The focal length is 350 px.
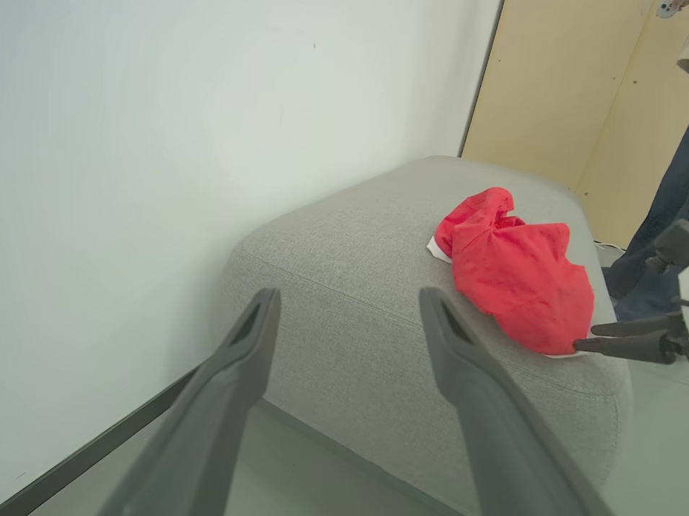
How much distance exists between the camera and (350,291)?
1.397 ft

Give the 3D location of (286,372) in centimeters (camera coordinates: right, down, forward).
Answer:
(-7.6, 15.2, 46.8)

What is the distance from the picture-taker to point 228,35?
0.45 metres

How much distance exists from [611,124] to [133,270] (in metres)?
1.82

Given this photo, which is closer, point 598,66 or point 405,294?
point 405,294

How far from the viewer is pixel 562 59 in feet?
4.62

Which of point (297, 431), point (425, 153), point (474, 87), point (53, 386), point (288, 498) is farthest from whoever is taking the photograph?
point (474, 87)

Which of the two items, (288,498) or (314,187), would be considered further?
(314,187)

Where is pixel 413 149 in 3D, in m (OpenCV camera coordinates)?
(0.233, -0.366, 1.168)

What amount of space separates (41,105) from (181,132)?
15.3cm

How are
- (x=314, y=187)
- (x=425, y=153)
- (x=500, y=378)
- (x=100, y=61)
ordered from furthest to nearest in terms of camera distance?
1. (x=425, y=153)
2. (x=314, y=187)
3. (x=100, y=61)
4. (x=500, y=378)

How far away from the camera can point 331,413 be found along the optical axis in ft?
1.49

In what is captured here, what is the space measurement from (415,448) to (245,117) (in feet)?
1.67

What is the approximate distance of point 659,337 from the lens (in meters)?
0.30

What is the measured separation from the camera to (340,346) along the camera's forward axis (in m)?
0.42

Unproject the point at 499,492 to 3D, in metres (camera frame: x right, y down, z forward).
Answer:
(0.029, 0.044, 0.065)

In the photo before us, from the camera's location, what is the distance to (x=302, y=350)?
1.462ft

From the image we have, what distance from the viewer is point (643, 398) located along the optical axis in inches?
30.11

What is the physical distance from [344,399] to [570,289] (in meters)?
0.28

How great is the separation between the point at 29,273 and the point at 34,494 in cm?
31.4

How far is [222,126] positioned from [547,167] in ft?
5.20

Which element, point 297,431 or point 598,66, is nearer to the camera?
point 297,431

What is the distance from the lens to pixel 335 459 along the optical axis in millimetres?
574
